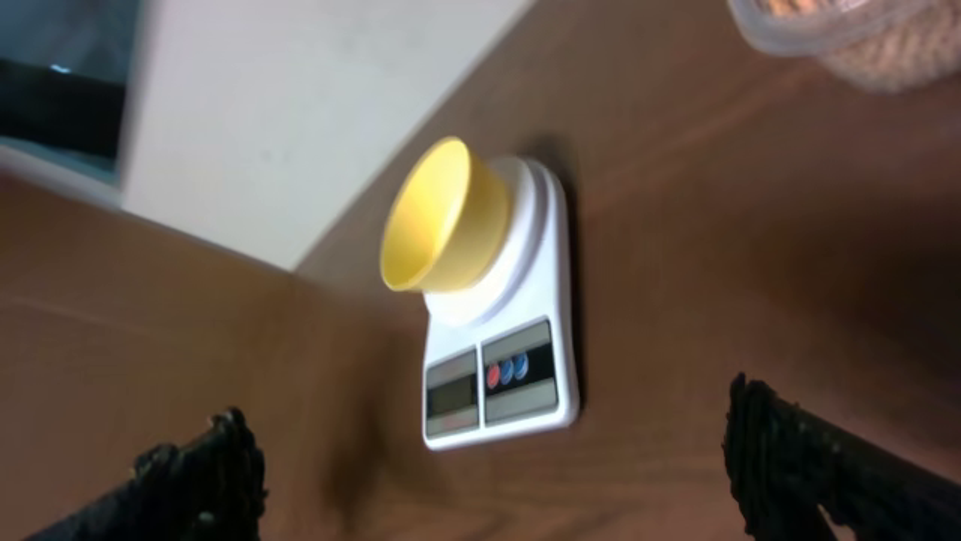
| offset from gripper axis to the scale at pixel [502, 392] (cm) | right by 1.6, then down by 13.2 |
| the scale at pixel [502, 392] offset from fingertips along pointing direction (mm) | 180 |
